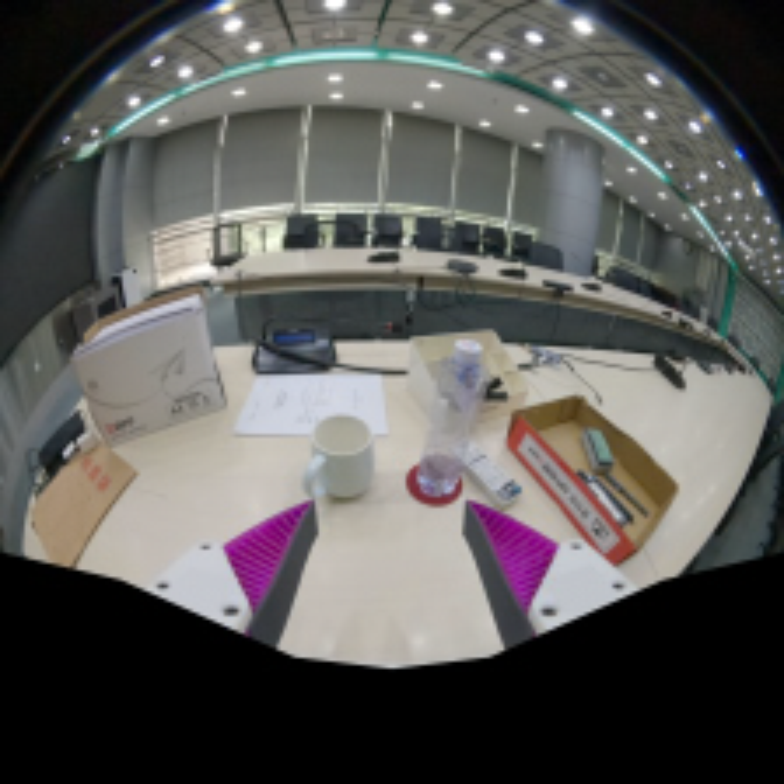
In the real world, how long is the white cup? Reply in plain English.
End to end, the white cup spans about 4.3 in.
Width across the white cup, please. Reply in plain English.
From the image, the width of the white cup is estimated at 3.1 in.
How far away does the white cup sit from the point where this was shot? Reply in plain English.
In camera coordinates, the white cup has a depth of 14.8 in.
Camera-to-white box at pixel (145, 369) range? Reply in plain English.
The white box at pixel (145, 369) has a depth from the camera of 16.4 in.
